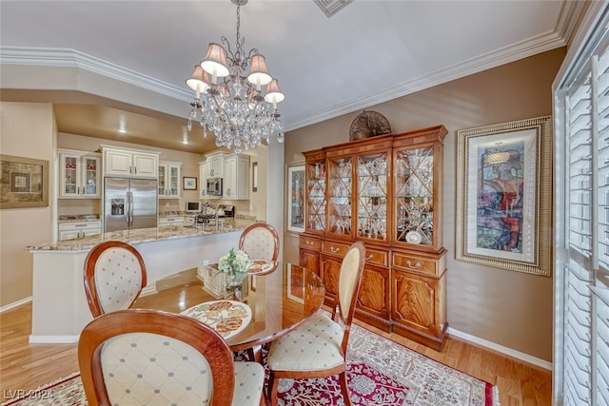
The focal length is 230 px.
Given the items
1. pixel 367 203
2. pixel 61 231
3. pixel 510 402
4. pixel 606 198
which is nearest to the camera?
pixel 606 198

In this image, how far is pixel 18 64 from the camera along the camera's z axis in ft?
6.96

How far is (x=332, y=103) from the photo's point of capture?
125 inches

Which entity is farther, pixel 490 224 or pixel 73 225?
pixel 73 225

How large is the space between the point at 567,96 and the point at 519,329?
6.16ft

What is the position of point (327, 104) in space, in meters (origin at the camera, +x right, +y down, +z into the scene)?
(0.32, -1.36, 3.22)

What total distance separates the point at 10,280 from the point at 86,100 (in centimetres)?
263

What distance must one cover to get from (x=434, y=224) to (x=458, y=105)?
123 centimetres

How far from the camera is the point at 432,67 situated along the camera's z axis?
2.33 m

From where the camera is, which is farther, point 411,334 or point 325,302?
point 325,302

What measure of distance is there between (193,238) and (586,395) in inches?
148

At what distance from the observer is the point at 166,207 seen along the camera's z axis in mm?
6332

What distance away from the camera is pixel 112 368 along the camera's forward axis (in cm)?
75

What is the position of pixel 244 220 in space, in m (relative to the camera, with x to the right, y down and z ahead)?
(-1.45, 0.41, 5.61)

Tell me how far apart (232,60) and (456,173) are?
2287 mm

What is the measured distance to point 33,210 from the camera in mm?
3254

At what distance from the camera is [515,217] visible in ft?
6.71

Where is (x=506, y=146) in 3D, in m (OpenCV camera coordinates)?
(1.79, -0.50, 2.08)

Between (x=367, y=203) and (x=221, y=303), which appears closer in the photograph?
(x=221, y=303)

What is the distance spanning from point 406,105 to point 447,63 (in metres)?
0.54

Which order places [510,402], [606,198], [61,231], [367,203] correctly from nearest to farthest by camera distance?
[606,198], [510,402], [367,203], [61,231]

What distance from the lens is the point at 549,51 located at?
1.89 m

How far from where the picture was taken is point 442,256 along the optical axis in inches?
88.0
